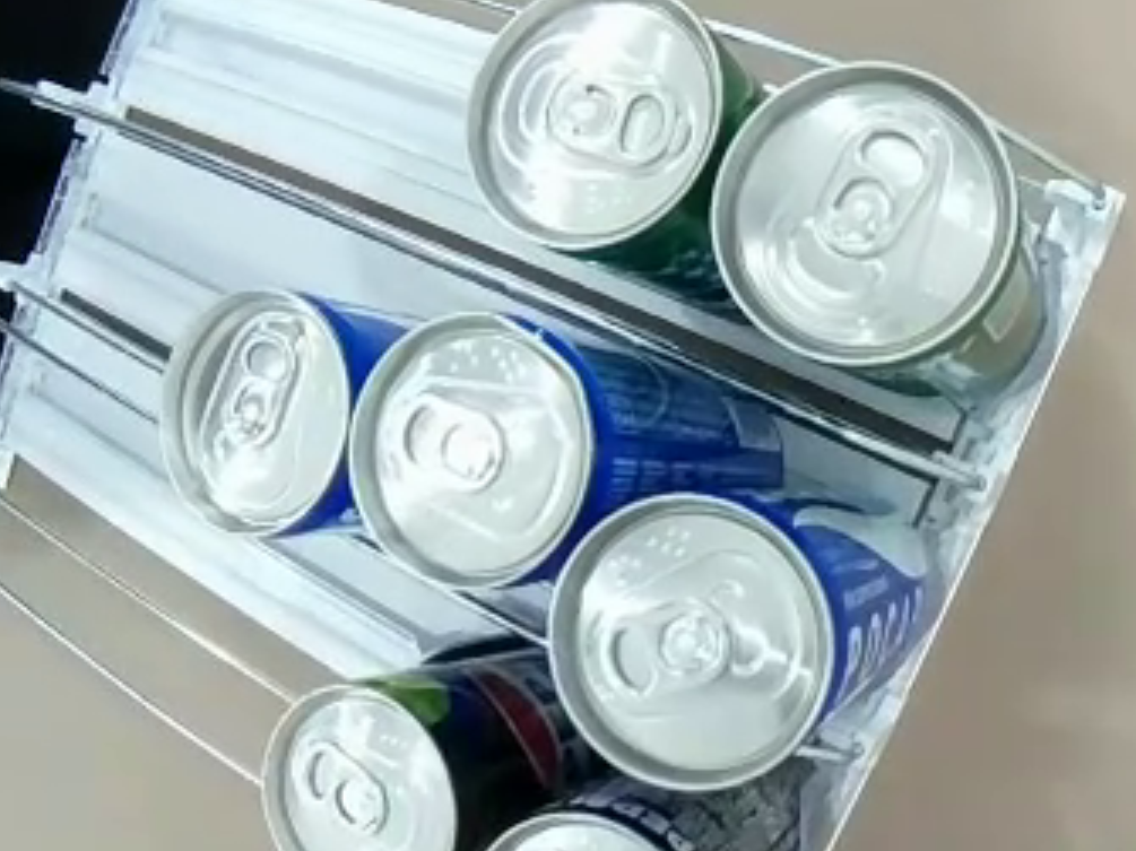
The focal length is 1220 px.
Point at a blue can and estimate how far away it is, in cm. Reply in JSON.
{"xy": [266, 371], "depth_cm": 24.2}
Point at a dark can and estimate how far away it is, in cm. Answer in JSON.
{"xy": [395, 778], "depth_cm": 25.1}
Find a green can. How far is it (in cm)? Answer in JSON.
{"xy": [605, 113], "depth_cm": 21.4}
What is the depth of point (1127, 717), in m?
0.320
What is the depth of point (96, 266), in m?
0.429
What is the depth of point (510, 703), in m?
0.277
